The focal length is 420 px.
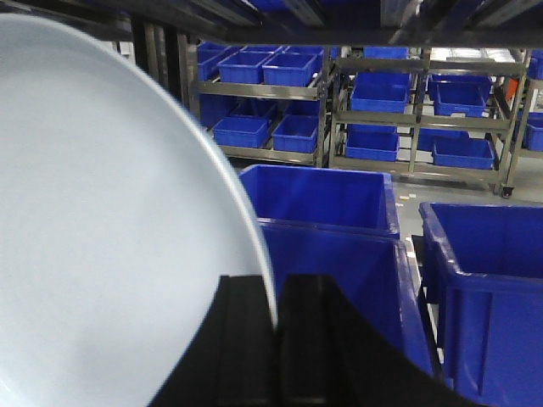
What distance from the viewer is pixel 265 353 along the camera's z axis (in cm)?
8.6

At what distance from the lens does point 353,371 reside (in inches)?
2.90

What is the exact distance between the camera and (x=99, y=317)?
0.527 feet

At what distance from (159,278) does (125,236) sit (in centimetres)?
2.0

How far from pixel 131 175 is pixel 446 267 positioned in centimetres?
46.8

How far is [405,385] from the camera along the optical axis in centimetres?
7.1

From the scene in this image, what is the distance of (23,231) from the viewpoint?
16.8cm

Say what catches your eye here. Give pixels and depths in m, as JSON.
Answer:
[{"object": "large pale white plate", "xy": [103, 220], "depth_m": 0.158}]

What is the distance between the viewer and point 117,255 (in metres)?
0.157

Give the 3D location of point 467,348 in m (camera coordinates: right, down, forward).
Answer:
(0.234, 0.191, 0.511)

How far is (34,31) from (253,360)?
0.127 m

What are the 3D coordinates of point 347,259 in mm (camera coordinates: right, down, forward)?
(121, 112, 679)

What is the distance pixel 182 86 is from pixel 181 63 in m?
0.045

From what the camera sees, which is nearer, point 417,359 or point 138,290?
point 138,290

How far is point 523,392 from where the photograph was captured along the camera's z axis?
1.661 ft

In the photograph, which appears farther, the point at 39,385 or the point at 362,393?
the point at 39,385

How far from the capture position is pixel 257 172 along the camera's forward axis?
3.536 ft
